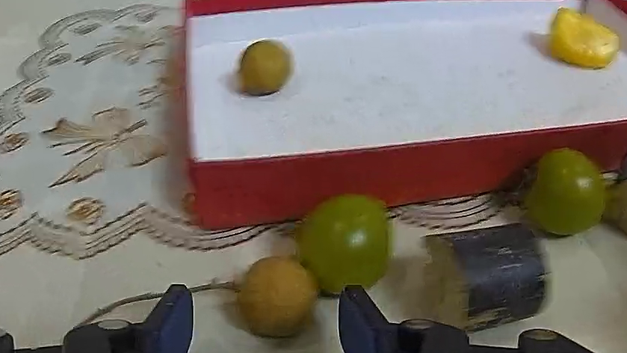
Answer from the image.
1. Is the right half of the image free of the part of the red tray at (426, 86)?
No
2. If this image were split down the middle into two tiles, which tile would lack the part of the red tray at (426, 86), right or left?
Left
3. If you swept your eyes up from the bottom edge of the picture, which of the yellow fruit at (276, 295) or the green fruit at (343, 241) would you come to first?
The yellow fruit
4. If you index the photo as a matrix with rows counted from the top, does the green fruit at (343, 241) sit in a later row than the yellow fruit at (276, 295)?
No
